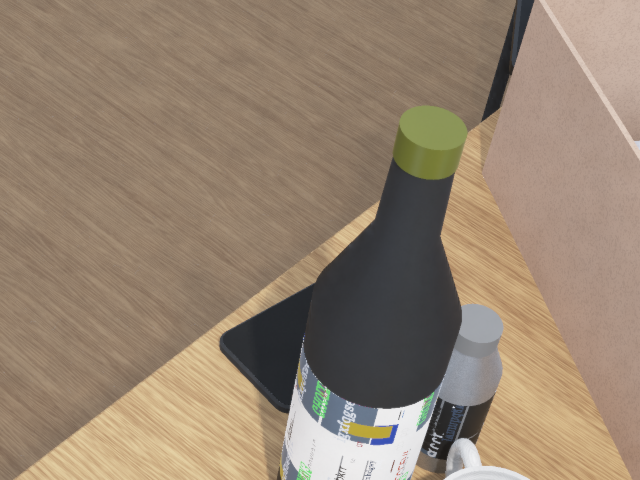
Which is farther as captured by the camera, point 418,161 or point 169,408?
point 169,408

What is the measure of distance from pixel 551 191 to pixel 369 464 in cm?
30.2

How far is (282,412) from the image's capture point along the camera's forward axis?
783mm

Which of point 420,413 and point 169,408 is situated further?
point 169,408

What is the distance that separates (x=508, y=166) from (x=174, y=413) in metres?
0.33

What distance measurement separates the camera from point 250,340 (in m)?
0.81

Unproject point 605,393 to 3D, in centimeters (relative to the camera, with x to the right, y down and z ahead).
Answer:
(19.0, 10.2, 80.8)

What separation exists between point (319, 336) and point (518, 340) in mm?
295

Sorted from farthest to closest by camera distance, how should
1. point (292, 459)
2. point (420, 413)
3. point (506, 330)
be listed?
point (506, 330) → point (292, 459) → point (420, 413)

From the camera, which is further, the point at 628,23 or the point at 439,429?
the point at 628,23

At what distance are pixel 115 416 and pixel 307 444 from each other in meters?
0.17

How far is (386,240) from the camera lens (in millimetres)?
559

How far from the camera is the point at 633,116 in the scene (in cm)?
96.8

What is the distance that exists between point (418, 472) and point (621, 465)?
136 mm

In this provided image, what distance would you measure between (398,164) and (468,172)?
45.4cm

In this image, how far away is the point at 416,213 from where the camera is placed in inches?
21.36

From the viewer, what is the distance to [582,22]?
88.3 centimetres

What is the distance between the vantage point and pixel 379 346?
577 mm

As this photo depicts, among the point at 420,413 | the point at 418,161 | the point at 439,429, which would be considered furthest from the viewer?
the point at 439,429

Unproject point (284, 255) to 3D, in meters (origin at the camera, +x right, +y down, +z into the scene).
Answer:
(-0.065, 0.028, 2.208)

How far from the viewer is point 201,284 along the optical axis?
2130mm

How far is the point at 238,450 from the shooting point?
2.485ft

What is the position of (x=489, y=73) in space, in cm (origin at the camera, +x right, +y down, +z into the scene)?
(37.6, -36.9, 269.3)
